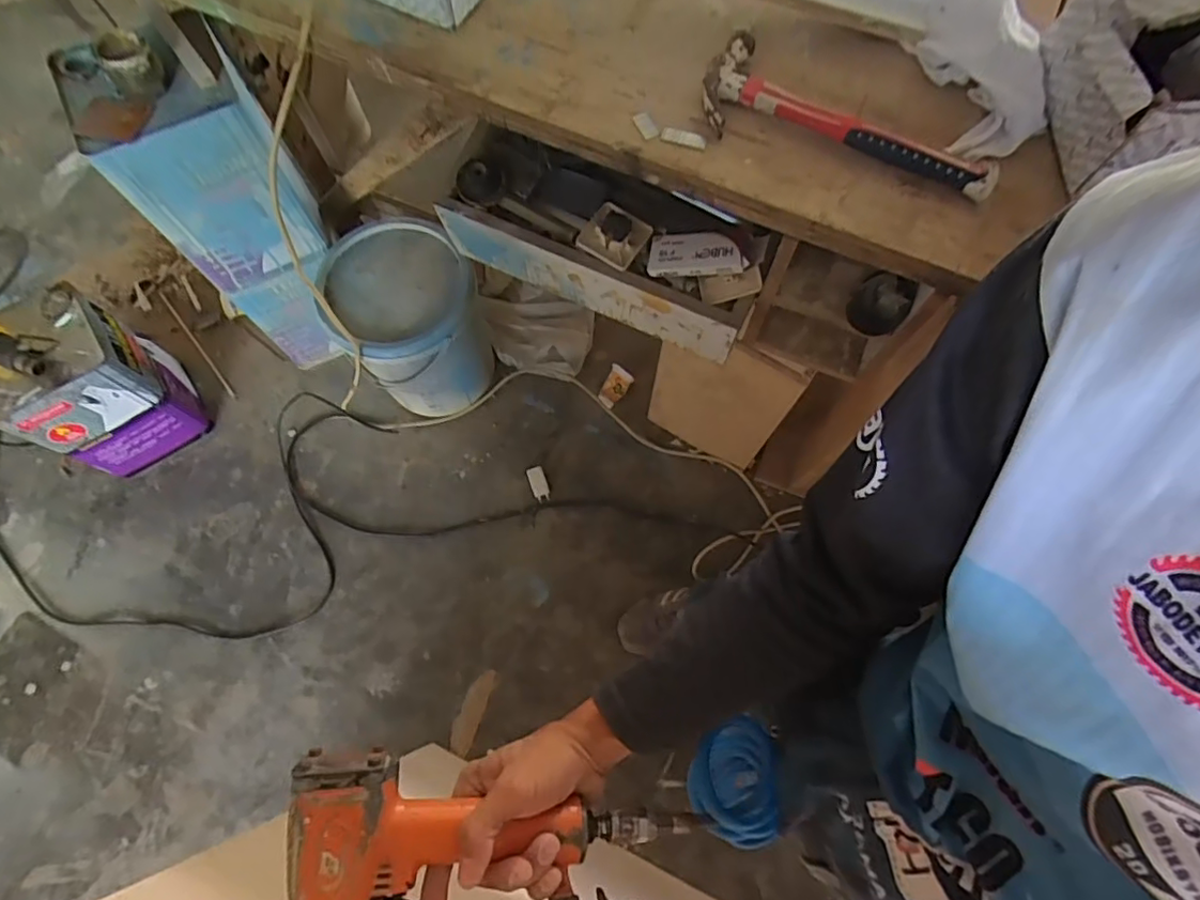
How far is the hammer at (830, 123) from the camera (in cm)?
65.3
